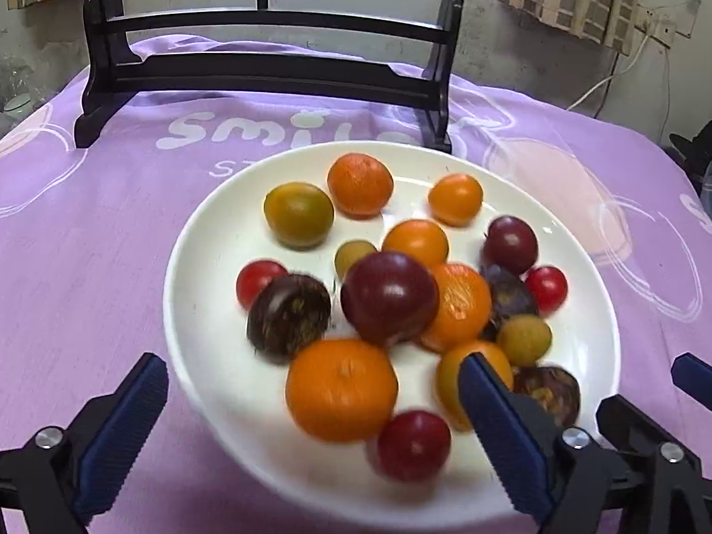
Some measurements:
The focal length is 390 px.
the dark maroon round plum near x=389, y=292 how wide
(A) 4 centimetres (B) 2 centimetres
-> A
